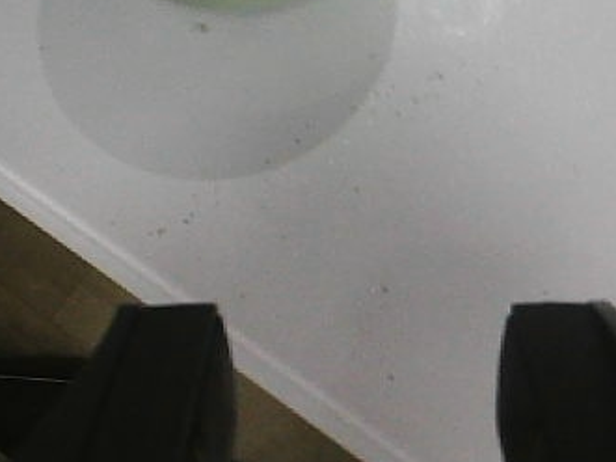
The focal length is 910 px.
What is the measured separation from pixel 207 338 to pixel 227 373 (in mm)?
10

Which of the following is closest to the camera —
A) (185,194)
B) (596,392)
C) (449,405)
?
(596,392)

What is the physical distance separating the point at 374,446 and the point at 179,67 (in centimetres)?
15.1

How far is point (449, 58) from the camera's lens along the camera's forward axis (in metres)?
0.333

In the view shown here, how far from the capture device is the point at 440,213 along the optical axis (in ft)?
1.055

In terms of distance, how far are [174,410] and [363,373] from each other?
0.223 m

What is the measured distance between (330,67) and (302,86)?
0.013 m

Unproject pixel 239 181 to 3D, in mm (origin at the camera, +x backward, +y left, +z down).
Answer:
(-329, 25, -18)

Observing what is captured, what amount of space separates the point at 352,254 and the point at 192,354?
0.221m

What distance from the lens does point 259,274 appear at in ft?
1.054

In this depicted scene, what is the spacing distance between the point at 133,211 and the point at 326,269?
7.2 centimetres

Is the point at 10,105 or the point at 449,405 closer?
the point at 449,405

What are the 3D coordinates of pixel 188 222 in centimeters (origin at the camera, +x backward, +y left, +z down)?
(-32.7, 4.2, -0.3)

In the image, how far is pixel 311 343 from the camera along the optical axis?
31.5cm

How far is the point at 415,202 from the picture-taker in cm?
32.3

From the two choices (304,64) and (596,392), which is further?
(304,64)

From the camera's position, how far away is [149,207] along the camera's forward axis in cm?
32.9

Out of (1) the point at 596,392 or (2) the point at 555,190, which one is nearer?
(1) the point at 596,392

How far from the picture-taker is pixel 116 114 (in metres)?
0.337

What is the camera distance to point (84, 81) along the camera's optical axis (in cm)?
34.1

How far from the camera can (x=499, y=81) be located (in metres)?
0.330

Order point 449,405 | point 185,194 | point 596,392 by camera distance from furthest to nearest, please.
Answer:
point 185,194, point 449,405, point 596,392

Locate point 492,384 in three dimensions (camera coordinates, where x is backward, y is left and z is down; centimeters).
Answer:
(-30.9, -6.1, 5.0)
